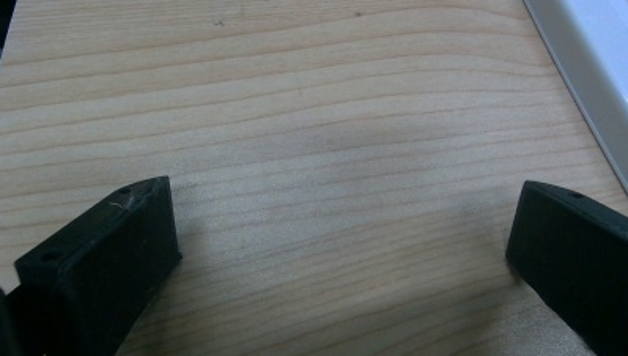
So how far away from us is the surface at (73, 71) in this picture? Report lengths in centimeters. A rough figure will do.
12 centimeters
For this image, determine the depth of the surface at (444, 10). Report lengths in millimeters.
139 millimeters
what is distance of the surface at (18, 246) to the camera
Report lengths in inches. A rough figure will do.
4 inches
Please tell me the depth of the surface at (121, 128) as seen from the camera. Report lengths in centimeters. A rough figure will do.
11 centimeters
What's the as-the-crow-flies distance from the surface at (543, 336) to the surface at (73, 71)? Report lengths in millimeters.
172 millimeters
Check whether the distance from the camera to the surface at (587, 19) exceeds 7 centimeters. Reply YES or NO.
YES
